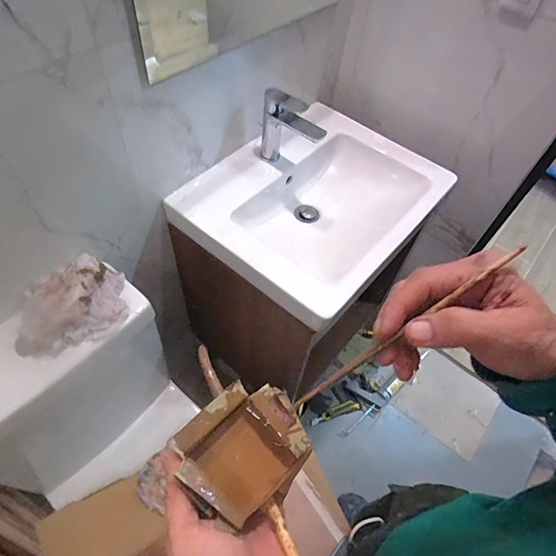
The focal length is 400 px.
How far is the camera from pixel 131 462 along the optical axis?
1.04 m

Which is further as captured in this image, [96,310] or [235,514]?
[96,310]

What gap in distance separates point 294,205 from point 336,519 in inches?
27.73

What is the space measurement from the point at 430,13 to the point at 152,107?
2.304ft

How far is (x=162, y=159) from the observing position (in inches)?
31.81

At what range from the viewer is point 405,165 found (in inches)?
38.91

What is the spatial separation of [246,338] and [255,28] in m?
0.98

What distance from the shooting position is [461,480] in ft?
4.62

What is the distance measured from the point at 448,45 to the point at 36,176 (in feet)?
3.28

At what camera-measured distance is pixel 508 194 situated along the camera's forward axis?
3.618 feet

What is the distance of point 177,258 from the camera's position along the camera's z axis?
100.6cm

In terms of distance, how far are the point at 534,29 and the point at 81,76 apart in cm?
92.0

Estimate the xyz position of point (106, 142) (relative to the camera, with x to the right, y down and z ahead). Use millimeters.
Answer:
(-293, -231, 680)

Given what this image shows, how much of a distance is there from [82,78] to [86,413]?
80.2 cm

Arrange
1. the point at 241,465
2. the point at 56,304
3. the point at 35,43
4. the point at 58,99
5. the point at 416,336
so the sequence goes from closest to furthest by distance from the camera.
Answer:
1. the point at 416,336
2. the point at 241,465
3. the point at 35,43
4. the point at 58,99
5. the point at 56,304

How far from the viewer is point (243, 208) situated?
0.88m

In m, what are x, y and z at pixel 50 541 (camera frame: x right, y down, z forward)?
(-0.420, 0.487, 0.737)

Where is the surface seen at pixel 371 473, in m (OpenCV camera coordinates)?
(0.332, 0.700, 1.423)

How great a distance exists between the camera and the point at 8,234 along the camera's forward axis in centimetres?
62.6

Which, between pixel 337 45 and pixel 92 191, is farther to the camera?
pixel 337 45

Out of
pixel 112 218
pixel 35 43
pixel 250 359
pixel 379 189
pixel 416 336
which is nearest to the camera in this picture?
pixel 416 336

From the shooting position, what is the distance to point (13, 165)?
569 mm

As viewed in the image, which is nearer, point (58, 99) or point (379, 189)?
point (58, 99)
